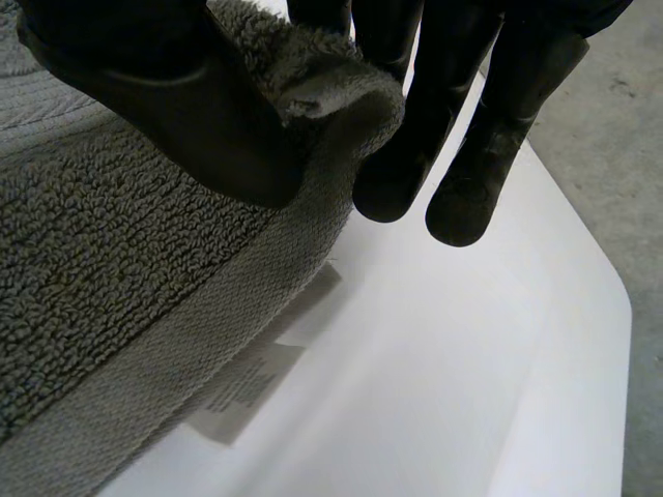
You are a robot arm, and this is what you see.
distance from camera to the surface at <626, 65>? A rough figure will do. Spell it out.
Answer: forty-three centimetres
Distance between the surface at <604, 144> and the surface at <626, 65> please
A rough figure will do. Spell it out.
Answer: eight centimetres
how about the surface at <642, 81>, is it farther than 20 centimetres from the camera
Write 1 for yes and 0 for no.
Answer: 1
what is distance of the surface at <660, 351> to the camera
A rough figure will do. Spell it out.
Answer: fifty-four centimetres
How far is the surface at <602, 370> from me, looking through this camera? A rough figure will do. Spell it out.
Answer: thirty-eight centimetres
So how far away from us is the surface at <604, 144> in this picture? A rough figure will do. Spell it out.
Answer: forty-seven centimetres
